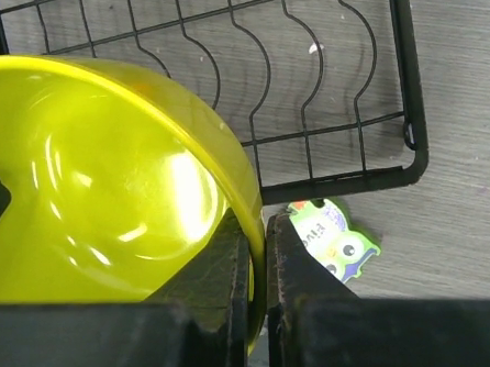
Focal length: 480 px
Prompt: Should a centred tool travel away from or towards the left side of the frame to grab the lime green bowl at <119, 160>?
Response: Towards

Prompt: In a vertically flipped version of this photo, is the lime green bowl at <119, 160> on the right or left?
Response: Left

